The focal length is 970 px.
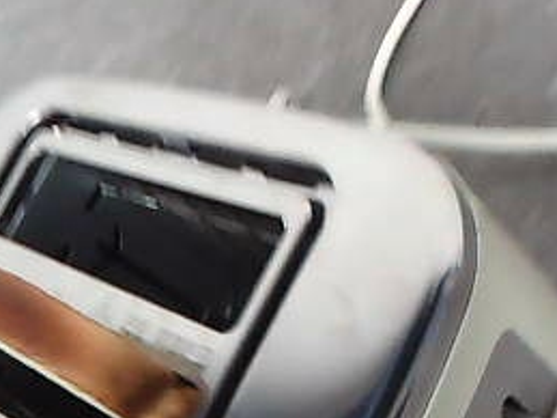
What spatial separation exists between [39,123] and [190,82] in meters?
0.279

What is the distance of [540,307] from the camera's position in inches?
10.65

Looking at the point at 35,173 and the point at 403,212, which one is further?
the point at 35,173

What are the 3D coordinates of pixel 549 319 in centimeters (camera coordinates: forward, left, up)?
(27.5, -7.6, -3.1)

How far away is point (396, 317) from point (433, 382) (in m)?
0.018

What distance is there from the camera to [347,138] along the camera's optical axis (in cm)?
27.4

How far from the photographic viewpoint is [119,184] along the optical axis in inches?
14.21

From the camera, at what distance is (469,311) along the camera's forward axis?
0.240 metres

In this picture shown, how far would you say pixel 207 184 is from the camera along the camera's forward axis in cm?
30.0

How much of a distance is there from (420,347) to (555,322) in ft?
0.208

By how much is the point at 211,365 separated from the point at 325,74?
340 mm

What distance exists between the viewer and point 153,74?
2.232ft

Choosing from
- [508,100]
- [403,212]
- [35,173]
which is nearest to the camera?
[403,212]

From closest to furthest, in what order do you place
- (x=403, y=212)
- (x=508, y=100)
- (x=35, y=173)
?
(x=403, y=212), (x=35, y=173), (x=508, y=100)

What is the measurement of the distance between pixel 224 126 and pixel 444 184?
0.082 meters

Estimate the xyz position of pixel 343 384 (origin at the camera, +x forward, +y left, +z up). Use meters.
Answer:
(0.235, -0.016, -0.043)

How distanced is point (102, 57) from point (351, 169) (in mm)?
498

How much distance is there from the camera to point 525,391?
261 millimetres

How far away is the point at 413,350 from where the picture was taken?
0.765ft

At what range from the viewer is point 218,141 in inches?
11.95

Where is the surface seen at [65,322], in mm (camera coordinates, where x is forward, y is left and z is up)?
(256, 57, -30)
